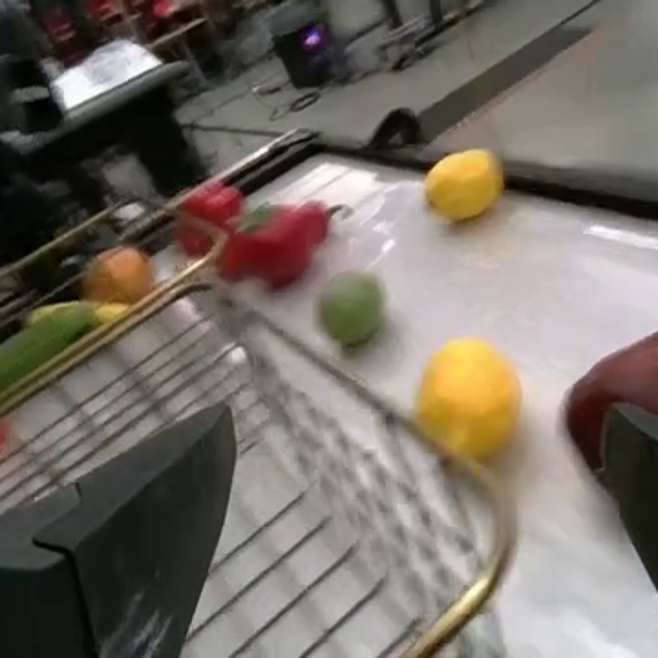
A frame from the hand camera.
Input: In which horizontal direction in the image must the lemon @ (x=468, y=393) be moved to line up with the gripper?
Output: Left.
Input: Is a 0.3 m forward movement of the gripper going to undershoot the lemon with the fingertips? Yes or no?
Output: No.
